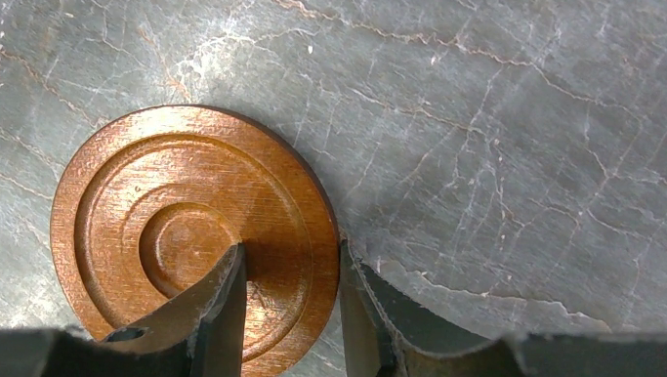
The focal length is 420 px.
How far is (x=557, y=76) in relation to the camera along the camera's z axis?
0.136 meters

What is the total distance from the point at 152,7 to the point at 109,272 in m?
0.097

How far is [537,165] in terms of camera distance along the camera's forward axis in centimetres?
14.2

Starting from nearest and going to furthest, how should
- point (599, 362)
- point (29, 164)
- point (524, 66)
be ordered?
1. point (599, 362)
2. point (524, 66)
3. point (29, 164)

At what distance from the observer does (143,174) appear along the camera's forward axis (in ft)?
0.472

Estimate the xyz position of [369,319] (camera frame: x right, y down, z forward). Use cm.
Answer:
(0.7, 2.6, 8.2)

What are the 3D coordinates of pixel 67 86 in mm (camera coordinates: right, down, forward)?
(-98, -38, 149)

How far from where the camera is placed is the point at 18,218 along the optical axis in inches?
6.38

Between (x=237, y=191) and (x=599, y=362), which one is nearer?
(x=599, y=362)

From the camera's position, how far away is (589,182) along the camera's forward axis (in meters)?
0.142

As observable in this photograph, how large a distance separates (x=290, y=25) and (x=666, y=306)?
15.6 cm

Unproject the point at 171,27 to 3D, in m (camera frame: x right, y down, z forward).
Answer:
(-0.055, -0.055, 0.142)

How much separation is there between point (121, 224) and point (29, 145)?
5.1 centimetres

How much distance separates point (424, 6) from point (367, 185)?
59mm

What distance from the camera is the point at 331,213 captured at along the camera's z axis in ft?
0.484

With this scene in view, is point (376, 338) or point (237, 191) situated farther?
point (237, 191)

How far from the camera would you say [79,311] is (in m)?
0.155

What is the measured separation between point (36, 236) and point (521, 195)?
0.186 meters

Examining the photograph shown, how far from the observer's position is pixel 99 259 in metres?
0.151

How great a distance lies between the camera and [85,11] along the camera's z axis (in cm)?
14.3

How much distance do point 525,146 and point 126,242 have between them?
14.2 centimetres

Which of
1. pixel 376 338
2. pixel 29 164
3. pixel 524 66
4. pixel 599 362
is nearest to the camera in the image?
pixel 599 362
